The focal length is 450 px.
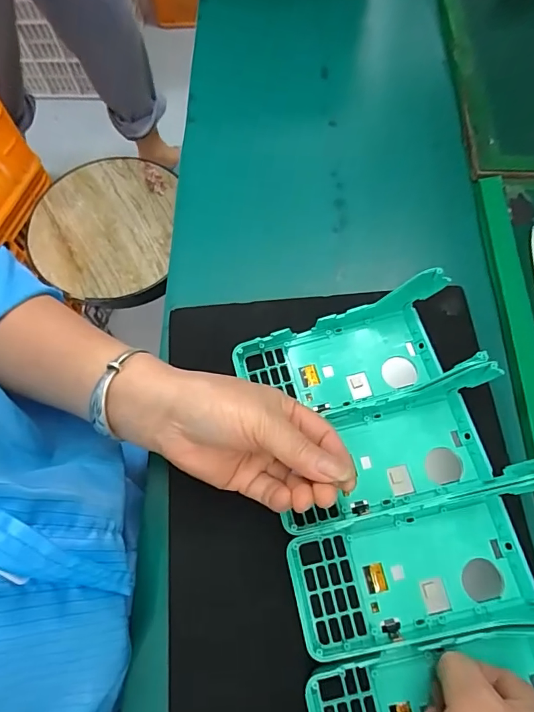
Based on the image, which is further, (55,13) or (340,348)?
(55,13)

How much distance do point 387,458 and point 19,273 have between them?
0.295 metres

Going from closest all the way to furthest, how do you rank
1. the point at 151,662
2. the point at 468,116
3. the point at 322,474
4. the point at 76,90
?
the point at 322,474, the point at 151,662, the point at 468,116, the point at 76,90

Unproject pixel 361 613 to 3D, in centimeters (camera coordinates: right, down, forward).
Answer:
(6.2, 17.0, 29.7)

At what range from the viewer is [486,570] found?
30.3cm

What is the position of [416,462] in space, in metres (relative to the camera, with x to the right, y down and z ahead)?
(0.110, 0.079, 0.330)

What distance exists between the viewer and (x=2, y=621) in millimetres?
178

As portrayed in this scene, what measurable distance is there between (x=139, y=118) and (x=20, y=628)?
1193 mm

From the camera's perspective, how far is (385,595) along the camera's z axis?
0.980 ft

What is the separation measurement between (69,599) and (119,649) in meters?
0.050

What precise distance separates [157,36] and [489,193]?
1579mm

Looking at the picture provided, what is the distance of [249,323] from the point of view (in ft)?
1.310

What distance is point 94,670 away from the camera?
0.220 meters

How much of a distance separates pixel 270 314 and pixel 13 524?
0.268 m

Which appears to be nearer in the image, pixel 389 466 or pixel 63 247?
pixel 389 466

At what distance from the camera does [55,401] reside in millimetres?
292

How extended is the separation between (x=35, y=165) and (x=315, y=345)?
2.539 ft

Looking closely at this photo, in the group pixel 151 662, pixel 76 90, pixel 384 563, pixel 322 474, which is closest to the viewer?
pixel 322 474

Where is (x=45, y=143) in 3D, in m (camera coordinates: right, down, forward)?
(-0.773, -0.743, 1.572)

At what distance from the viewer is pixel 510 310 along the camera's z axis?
38.3 cm

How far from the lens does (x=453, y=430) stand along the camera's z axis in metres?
0.336

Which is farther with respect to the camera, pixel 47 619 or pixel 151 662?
pixel 151 662

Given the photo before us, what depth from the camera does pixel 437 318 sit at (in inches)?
15.02
